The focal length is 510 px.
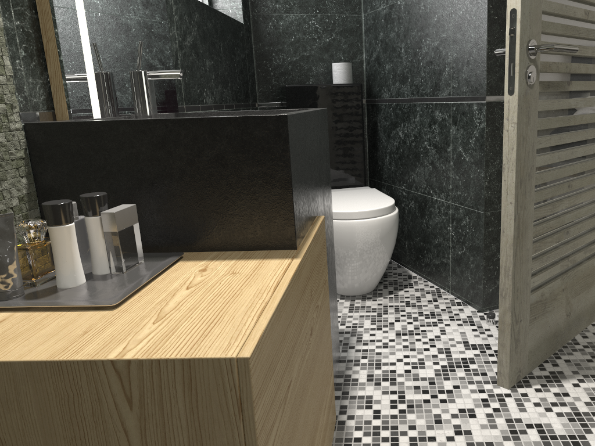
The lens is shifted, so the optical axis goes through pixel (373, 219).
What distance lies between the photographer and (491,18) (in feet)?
7.44

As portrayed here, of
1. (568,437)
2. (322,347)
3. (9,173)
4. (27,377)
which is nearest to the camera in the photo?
(27,377)

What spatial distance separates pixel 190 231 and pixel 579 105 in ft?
5.07

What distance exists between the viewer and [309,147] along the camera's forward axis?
1484 mm

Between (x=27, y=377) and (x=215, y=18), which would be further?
(x=215, y=18)

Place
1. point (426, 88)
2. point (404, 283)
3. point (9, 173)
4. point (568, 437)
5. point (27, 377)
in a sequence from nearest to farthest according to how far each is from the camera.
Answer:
1. point (27, 377)
2. point (9, 173)
3. point (568, 437)
4. point (426, 88)
5. point (404, 283)

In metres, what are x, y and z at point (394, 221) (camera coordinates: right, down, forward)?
(0.11, 0.01, 2.67)

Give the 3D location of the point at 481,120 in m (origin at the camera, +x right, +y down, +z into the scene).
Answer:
(0.51, -0.47, 2.39)

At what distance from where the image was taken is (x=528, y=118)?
5.67 ft

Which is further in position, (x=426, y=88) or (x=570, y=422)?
(x=426, y=88)

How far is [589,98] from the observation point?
2.05 meters

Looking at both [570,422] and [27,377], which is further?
[570,422]

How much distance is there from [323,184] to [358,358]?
0.83 metres

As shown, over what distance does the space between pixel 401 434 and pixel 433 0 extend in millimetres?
2085

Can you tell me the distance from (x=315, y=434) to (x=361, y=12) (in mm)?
2851

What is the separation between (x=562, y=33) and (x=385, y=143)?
164 centimetres

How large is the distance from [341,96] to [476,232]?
51.5 inches

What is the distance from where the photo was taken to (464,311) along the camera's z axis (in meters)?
2.61

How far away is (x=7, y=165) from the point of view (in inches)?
44.3

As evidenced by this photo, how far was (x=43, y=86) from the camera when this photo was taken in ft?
4.11

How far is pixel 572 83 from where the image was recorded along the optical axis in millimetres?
1924

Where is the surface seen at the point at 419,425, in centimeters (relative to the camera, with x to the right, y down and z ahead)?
(16, 70, 172)

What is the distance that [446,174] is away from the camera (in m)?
2.72
